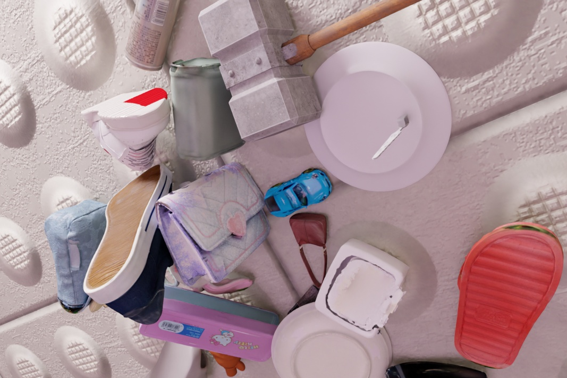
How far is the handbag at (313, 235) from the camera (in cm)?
70.8
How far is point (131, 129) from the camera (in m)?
0.638
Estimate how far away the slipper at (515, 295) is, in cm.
59.2
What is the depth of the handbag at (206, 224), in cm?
67.0
